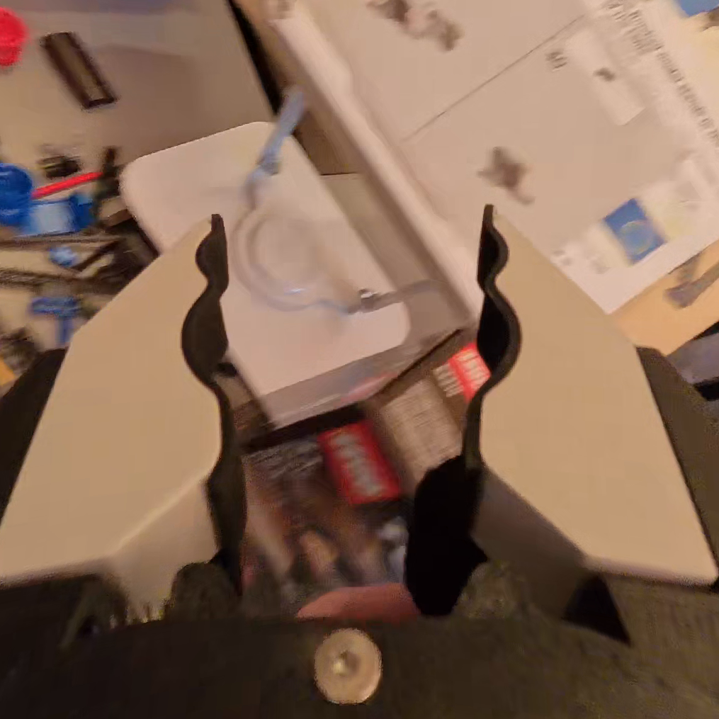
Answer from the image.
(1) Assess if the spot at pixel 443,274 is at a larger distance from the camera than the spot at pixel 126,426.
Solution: yes
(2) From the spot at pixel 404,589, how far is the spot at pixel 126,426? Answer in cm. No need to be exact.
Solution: Approximately 17cm.
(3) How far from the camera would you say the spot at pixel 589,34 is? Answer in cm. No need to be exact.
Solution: Estimated at 28cm.
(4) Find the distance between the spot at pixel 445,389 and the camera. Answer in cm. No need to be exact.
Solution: Its depth is about 23cm.
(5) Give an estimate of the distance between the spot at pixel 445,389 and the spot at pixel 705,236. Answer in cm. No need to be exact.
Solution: Roughly 18cm in a straight line.
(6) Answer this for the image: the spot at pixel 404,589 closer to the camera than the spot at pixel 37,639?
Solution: no
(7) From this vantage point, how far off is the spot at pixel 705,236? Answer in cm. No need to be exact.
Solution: The depth is 30cm.
